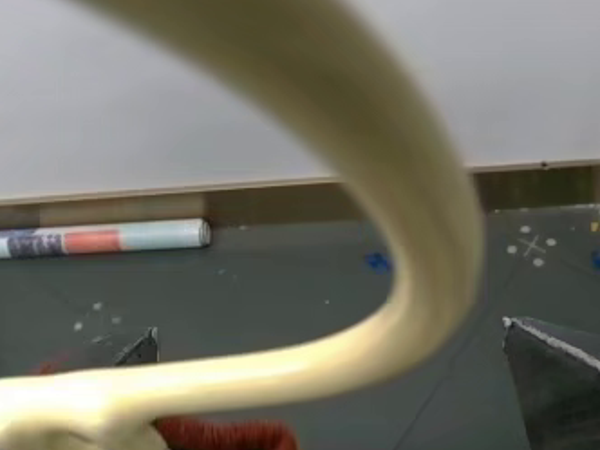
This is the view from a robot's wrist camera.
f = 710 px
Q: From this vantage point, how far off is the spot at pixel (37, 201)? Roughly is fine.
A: Somewhere near 44 inches.
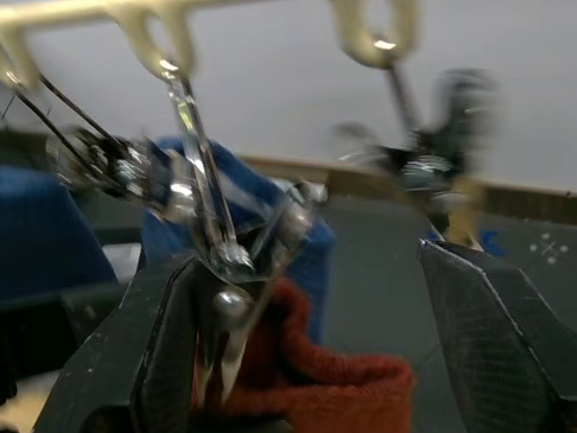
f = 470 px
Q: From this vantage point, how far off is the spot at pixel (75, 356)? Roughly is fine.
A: Somewhere near 3 inches.
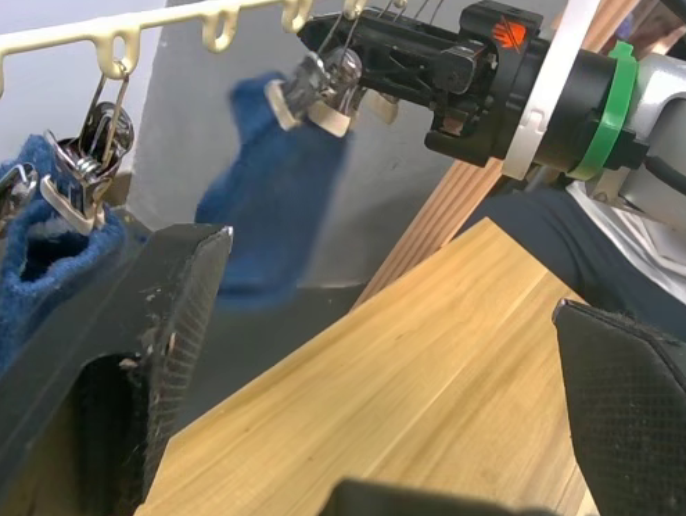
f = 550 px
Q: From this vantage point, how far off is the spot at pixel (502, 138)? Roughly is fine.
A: Somewhere near 8 inches.
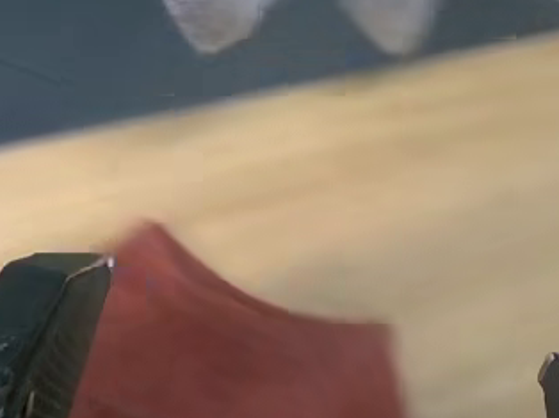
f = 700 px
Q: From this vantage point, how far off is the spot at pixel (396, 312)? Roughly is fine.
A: Somewhere near 8 inches.
